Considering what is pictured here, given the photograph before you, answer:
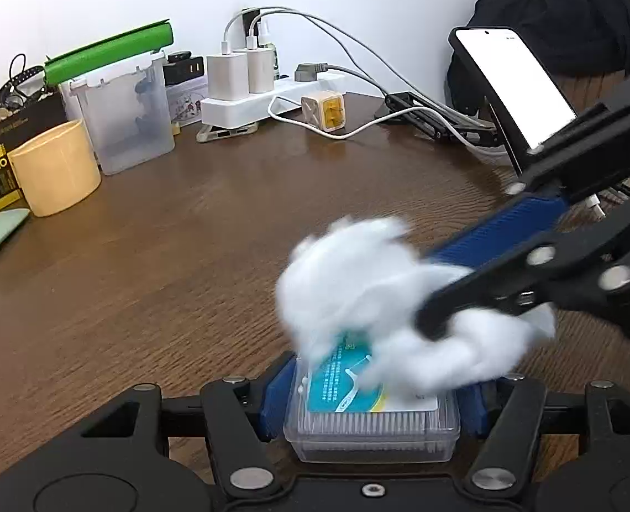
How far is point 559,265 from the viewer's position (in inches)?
3.45

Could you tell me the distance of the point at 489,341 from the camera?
0.343 feet

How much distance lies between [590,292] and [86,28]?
0.652m

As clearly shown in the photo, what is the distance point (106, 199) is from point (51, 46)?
0.308 m

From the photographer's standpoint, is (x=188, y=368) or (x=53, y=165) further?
(x=53, y=165)

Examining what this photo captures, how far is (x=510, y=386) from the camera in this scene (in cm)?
9.0

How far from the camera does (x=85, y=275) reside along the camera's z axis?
261mm

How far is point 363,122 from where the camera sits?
0.443 metres

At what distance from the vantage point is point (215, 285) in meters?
0.230

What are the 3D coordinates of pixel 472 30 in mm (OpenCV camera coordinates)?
(117, -178, 271)

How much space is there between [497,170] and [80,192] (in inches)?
15.96

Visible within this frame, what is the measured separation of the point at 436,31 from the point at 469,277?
91.3 cm

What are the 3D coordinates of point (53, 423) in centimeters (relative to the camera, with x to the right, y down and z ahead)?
(-12.9, 7.8, 15.7)

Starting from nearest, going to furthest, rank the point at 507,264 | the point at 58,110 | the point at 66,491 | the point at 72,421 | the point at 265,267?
the point at 66,491 < the point at 507,264 < the point at 72,421 < the point at 265,267 < the point at 58,110

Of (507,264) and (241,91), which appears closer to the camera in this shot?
(507,264)

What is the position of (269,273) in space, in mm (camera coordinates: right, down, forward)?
(-26, 10, 232)

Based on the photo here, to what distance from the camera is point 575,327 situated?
0.532ft

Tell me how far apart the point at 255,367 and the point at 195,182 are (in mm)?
237

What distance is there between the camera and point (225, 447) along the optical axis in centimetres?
7.1

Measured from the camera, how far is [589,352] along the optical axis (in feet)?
0.487

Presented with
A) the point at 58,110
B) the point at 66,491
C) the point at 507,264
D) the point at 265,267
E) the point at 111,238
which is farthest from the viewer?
the point at 58,110

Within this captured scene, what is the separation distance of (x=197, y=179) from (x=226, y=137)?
11.8 centimetres
